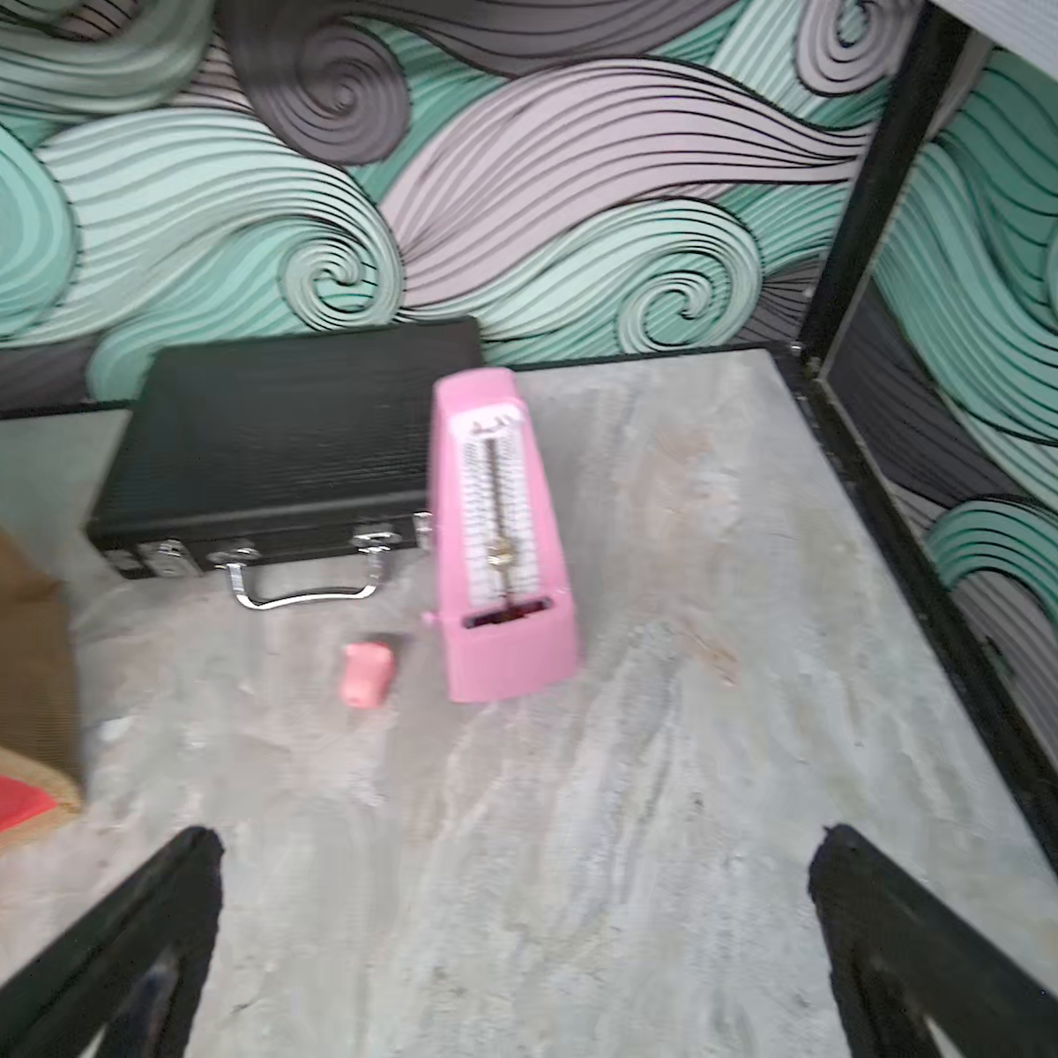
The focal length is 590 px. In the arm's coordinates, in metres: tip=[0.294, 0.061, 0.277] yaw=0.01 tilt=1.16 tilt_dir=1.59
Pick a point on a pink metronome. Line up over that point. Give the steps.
Pink metronome: at (502, 548)
Going straight down, the gripper lands at: (511, 999)
Error right in the picture ≈ -0.005 m
Error up in the picture ≈ 0.188 m
Picture right, in the arm's axes = (cos(yaw), sin(yaw)) = (cos(0.01), sin(0.01)) = (1.000, 0.010)
Picture up, in the arm's axes = (-sin(yaw), cos(yaw)) = (-0.010, 1.000)
Move = error right × picture right + error up × picture up = -0.005 × (1.000, 0.010) + 0.188 × (-0.010, 1.000) = (-0.007, 0.188) m
Target = tip + move = (0.294, 0.061) + (-0.007, 0.188) = (0.287, 0.249) m
Length of the move = √((-0.007)² + 0.188²) = 0.188 m
Lined up to begin with (within 0.02 m)? 0.188 ≥ 0.02, so no
